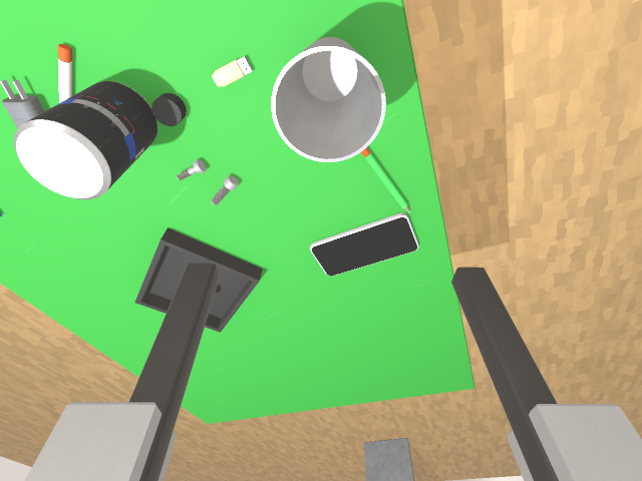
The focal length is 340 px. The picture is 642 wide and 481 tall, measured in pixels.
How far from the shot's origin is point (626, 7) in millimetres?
885

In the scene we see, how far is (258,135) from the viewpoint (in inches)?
14.68

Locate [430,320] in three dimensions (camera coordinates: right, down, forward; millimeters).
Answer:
(191, 138, 582)

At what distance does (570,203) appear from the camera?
1.288 metres

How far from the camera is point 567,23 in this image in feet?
2.991

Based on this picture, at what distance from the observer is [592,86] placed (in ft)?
3.325

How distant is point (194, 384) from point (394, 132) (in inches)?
27.77

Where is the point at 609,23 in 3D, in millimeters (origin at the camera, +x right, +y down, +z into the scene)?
(781, -588, 909)

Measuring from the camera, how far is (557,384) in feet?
7.219

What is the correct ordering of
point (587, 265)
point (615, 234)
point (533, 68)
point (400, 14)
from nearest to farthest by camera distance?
point (400, 14)
point (533, 68)
point (615, 234)
point (587, 265)

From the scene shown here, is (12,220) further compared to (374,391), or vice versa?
(374,391)

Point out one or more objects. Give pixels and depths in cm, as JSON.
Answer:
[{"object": "can", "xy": [86, 139], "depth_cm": 26.8}, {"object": "cap", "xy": [169, 109], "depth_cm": 34.1}, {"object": "phone", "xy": [365, 245], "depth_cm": 46.3}, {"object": "pen", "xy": [385, 178], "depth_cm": 39.3}, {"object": "cup", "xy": [328, 102], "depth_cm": 34.0}, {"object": "plug", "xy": [232, 72], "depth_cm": 32.3}]

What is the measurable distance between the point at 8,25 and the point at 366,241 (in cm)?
43.0

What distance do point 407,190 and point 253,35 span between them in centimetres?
23.6

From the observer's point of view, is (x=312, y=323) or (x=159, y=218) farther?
(x=312, y=323)

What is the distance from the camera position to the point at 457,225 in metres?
1.375

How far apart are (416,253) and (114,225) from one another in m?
0.425

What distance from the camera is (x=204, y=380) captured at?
0.753 metres
